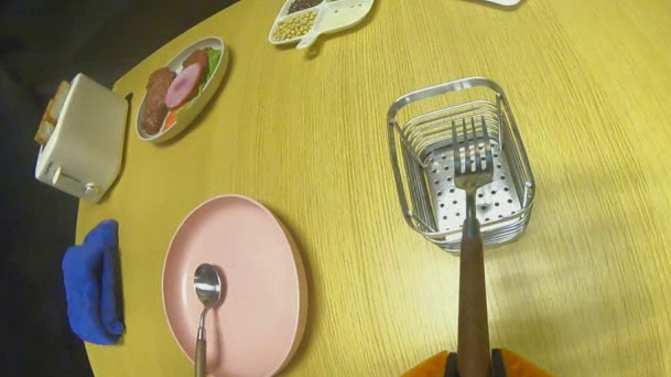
### Depth reading at the divided dish at (325, 6)?
around 18.9 inches

### Depth reading at the pink plate at (258, 287)?
around 13.4 inches

### Depth reading at the spoon at (204, 321)?
around 13.8 inches

### Depth reading at the spot at (184, 108)?
around 19.0 inches

### Depth reading at the spot at (457, 376)?
around 4.3 inches

### Depth reading at the spot at (197, 213)?
around 15.3 inches

### is the spot at (584, 236) closer than 6.8 inches to the camera
nope

### Give me the depth of the spot at (372, 169).
around 13.3 inches

